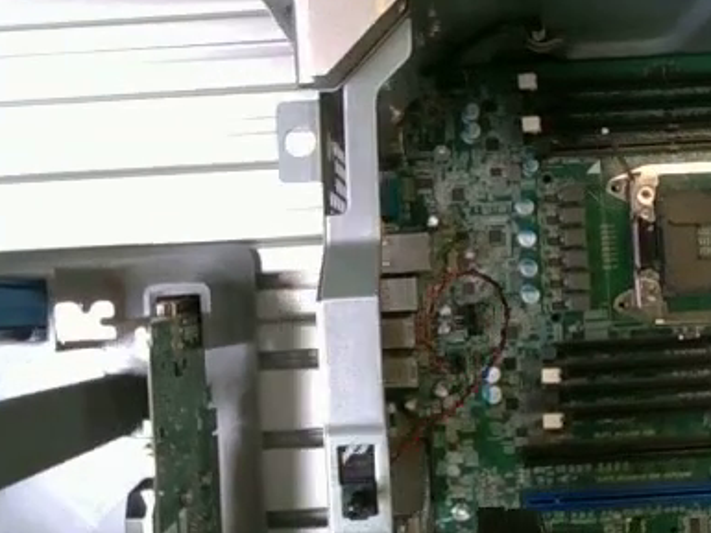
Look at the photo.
Input: What's the depth of the motherboard at pixel <486, 227> in this frame?
Options: 0.183 m | 0.345 m | 0.649 m
Output: 0.345 m
Input: Quick one: depth of point <333, 509>?
Options: 0.197 m | 0.937 m | 0.430 m | 0.090 m
Output: 0.197 m
Input: Which object has the greater depth, point <218, 417> or point <540, 0>?
Options: point <540, 0> | point <218, 417>
Output: point <218, 417>
